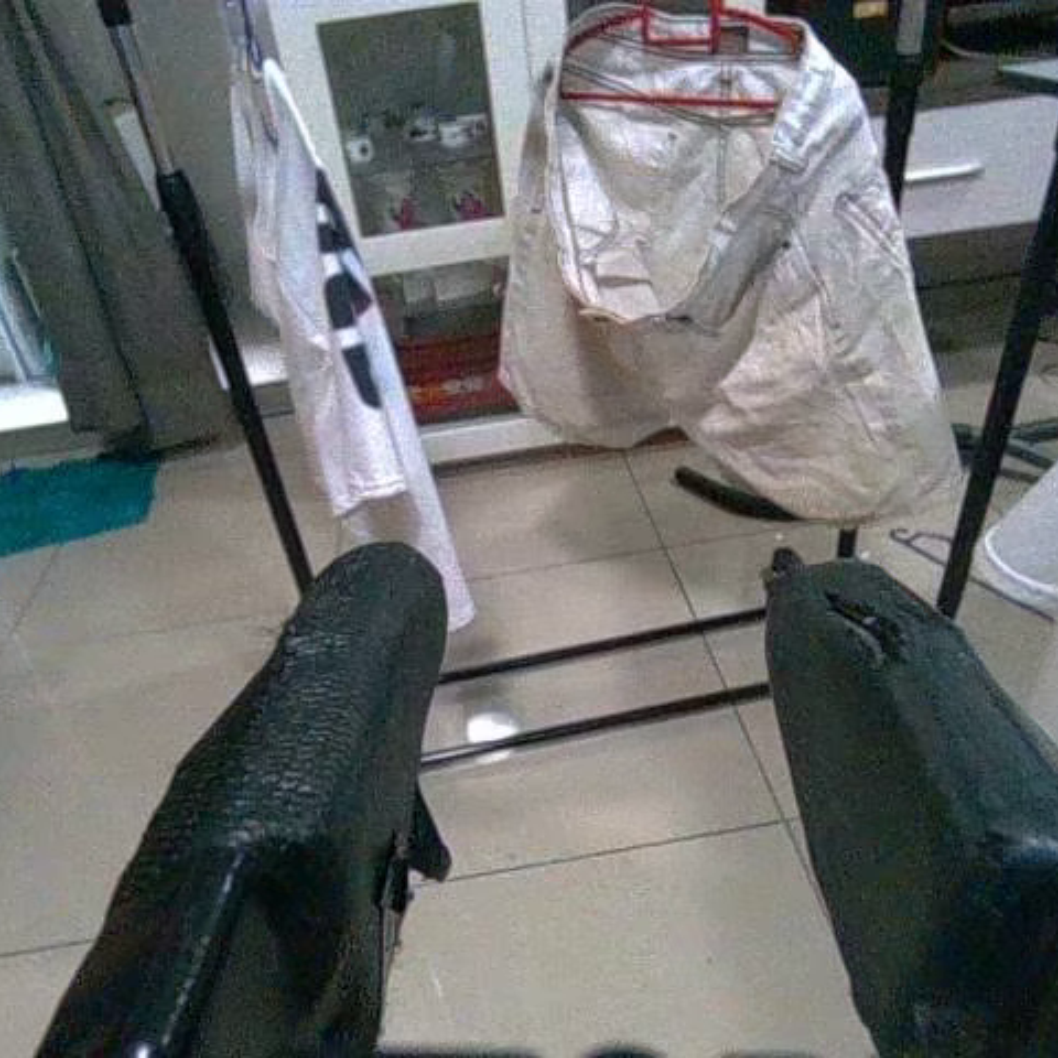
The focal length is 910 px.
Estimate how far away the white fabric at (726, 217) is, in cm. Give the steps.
Real span ≈ 39.4 cm
Opposite edges: (725, 57), (730, 471)
Span in the image = √((730 − 725)² + (471 − 57)²) = 414 px
Depth = focal length × real span ÷ span in the image = 910 × 39.4 ÷ 414 = 86.6 cm
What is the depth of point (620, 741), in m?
1.117
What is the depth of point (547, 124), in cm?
87.4
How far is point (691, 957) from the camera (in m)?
0.885
